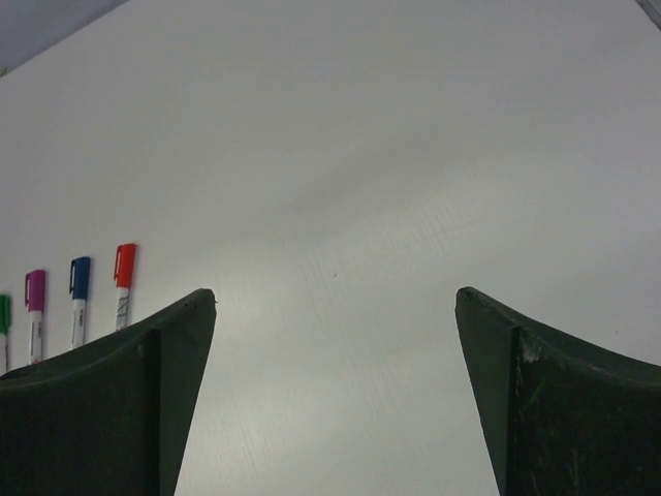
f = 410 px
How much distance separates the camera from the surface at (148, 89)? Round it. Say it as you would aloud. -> forty-two centimetres
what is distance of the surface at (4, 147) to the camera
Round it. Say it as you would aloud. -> forty-six centimetres
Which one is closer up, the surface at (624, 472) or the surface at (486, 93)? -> the surface at (624, 472)
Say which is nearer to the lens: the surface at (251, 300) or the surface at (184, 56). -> the surface at (251, 300)
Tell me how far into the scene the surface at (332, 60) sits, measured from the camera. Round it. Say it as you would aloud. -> thirty-seven centimetres
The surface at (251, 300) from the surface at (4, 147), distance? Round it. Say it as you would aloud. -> thirty-eight centimetres
